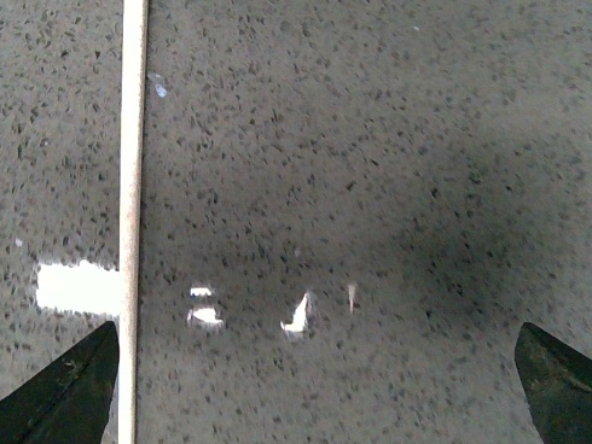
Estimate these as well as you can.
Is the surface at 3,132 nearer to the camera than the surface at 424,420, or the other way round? the surface at 3,132
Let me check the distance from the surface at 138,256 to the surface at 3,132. 5.9 centimetres
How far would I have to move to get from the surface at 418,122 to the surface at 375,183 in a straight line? 2.5 centimetres
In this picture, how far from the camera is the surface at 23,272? 15.5 centimetres
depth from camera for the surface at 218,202 15.8 centimetres
